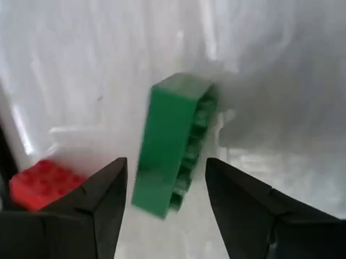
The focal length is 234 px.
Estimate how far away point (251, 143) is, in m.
0.115
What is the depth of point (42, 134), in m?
0.185
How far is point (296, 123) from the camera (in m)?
0.103
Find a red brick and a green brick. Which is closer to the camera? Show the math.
Red brick: pixel (42, 182), depth ≈ 16.9 cm
Green brick: pixel (172, 140), depth ≈ 9.7 cm
Depths: 9.7 < 16.9
Answer: green brick
